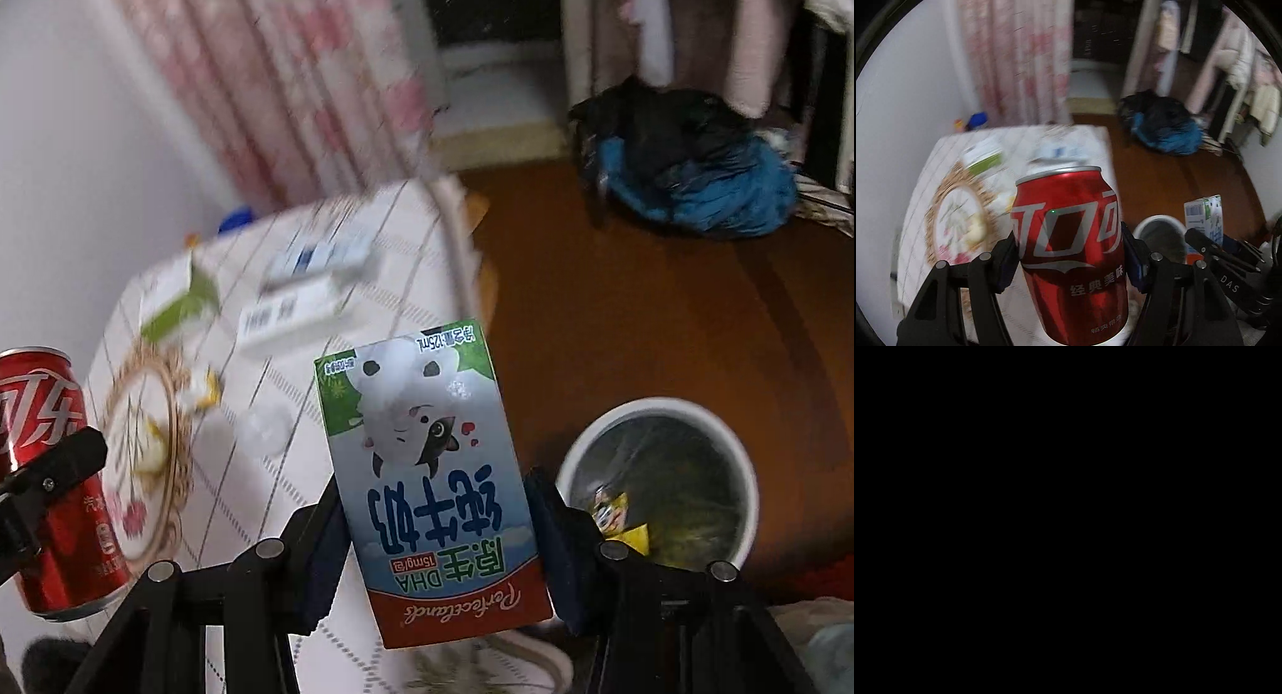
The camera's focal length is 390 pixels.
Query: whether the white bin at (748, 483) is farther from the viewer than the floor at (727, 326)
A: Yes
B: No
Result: B
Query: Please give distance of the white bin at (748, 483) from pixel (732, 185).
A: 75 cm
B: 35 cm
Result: A
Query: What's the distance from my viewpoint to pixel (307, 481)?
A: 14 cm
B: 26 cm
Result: B
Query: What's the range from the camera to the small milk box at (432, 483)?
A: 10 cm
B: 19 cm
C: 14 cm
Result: A
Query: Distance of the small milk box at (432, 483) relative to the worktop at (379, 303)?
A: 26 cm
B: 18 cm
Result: A
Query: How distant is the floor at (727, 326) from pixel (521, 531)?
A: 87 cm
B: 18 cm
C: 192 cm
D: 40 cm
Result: A
